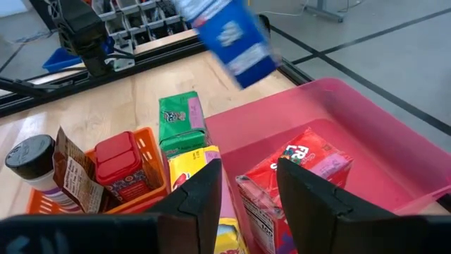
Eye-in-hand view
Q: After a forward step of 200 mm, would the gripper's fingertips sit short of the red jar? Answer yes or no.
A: no
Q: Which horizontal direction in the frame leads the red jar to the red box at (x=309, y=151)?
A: right
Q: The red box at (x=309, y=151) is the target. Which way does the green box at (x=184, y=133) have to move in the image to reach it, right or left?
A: right
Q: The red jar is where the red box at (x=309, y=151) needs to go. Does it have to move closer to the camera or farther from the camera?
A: farther
